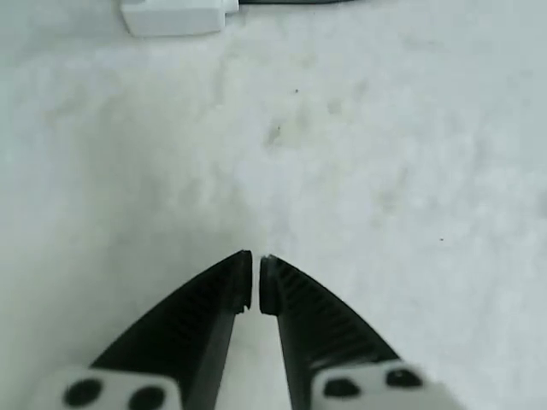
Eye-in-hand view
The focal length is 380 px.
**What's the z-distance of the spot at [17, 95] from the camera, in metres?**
0.186

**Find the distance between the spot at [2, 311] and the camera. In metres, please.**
0.153

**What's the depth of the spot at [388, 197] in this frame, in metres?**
0.167

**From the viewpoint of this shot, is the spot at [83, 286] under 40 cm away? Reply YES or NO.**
YES

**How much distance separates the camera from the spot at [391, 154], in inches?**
6.9

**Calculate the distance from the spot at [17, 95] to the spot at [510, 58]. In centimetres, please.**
24.2

